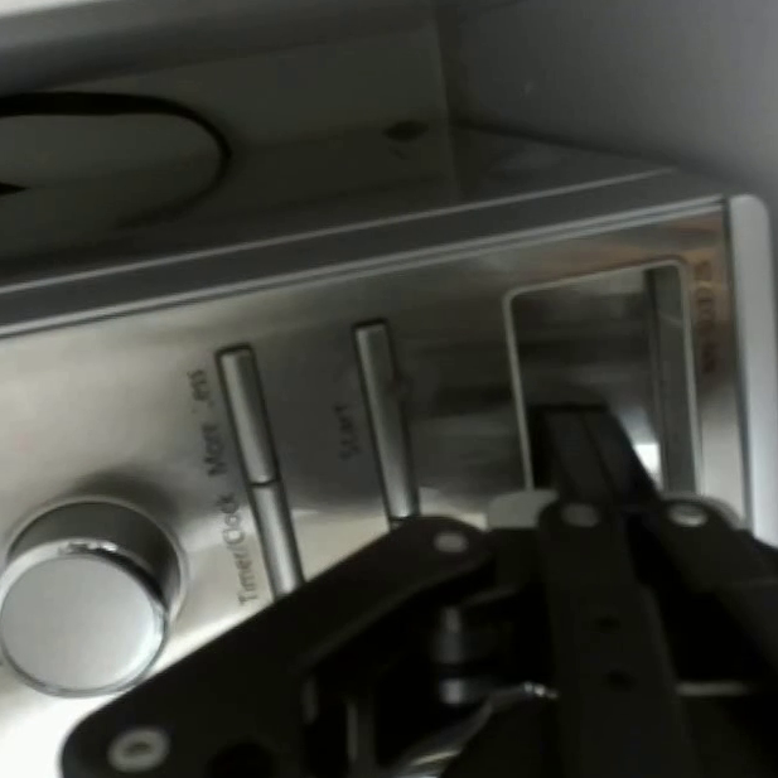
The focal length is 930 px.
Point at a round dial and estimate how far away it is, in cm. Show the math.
Position in the image: (87, 589)
Edge pixels: (55, 694), (113, 500)
Size in the image = √((113 - 55)² + (694 - 500)²) = 202 px
Real size ≈ 2.9 cm
Distance from the camera = focal length × real size / size in the image = 930 × 2.9 / 202 = 13.4 cm
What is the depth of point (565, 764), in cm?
7.5
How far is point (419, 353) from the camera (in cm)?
14.2
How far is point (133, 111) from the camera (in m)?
0.483
